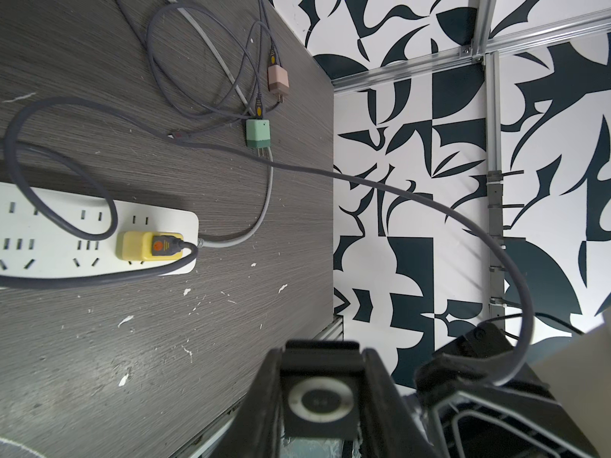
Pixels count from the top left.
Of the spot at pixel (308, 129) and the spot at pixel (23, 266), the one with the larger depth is the spot at pixel (308, 129).
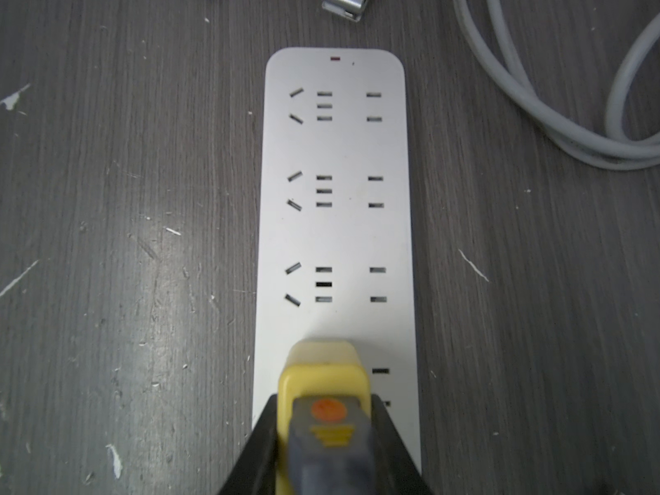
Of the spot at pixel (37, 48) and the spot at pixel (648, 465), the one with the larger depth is the spot at pixel (37, 48).
